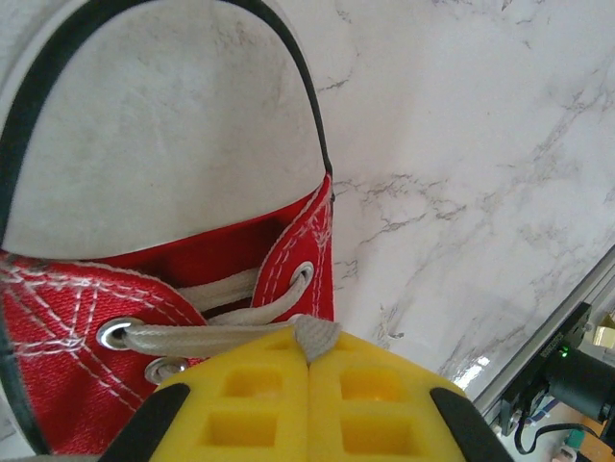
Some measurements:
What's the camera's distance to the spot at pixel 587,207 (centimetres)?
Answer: 36.9
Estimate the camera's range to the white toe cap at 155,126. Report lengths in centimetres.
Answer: 6.3
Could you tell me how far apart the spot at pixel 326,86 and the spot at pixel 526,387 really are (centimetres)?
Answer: 41.9
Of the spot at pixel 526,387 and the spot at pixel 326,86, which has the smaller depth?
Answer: spot at pixel 326,86
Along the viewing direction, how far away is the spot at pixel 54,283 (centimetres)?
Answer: 6.7
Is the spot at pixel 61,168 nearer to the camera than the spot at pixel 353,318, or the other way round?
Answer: spot at pixel 61,168
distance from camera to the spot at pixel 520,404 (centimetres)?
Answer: 40.8
